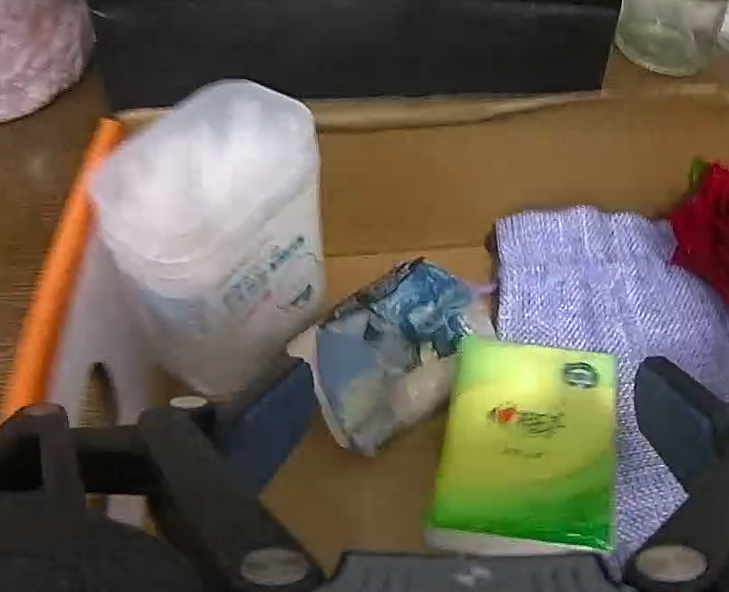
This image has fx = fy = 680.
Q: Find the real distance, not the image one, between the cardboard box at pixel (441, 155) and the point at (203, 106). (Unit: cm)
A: Around 8.6 cm, point to point.
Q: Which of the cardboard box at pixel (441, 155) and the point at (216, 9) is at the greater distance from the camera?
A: The point at (216, 9) is the more distant one.
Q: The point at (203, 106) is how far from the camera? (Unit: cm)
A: About 19.0 cm from the camera.
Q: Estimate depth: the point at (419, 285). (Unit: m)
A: The point at (419, 285) sits about 0.231 m away.
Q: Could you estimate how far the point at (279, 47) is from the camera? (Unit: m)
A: 0.303 m or so.
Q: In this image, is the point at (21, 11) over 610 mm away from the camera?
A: no
